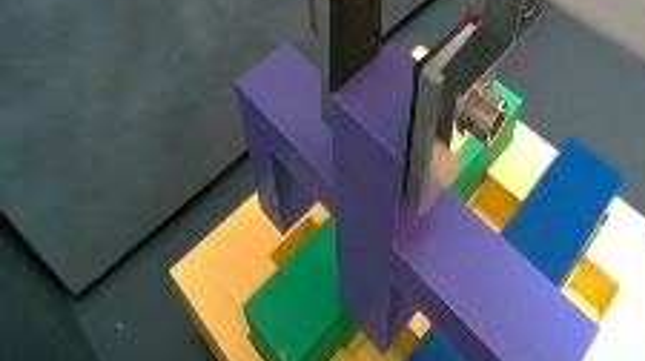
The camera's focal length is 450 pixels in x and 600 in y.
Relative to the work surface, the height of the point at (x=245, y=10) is 6 cm.
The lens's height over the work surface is 28 cm.
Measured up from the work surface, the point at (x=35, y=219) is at 4 cm.
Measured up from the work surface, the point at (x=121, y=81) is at 7 cm.
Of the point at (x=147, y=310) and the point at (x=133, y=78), the point at (x=133, y=78) is higher.
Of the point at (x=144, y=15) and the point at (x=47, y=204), the point at (x=144, y=15) is higher.
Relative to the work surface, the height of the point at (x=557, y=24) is 0 cm.
